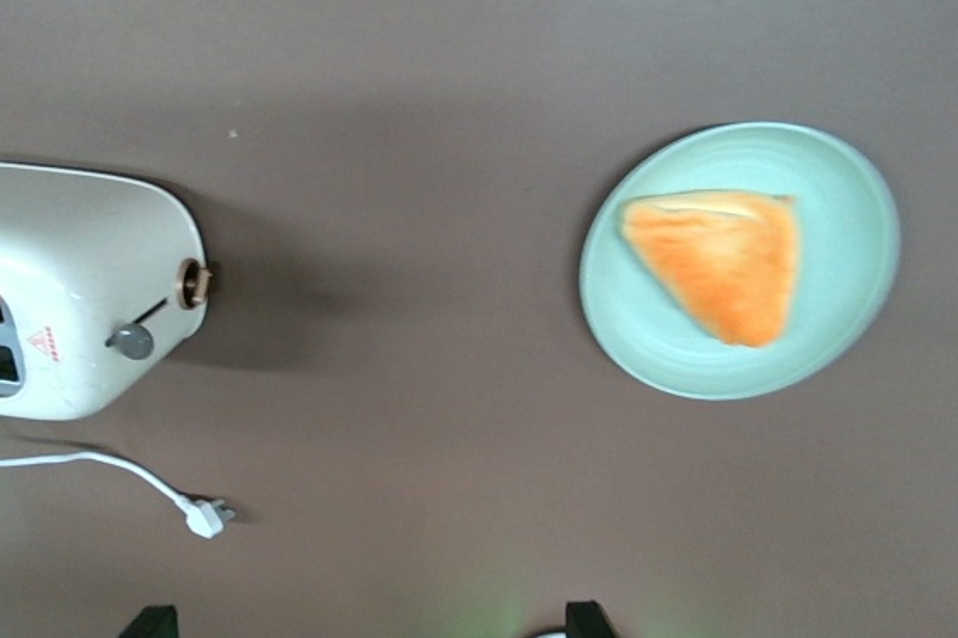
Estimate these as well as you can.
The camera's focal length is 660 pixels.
Name the horizontal direction in the image that the button at (132,338) should be moved to align with the gripper.
=> right
Approaching the button at (132,338): gripper down or up in the image?
=> up
Is the toaster at (36,253) on the left-hand side of the gripper? (yes/no)
=> yes
which way vertically in the image should the gripper go to back away from the toaster at (36,253), down or up?
=> down
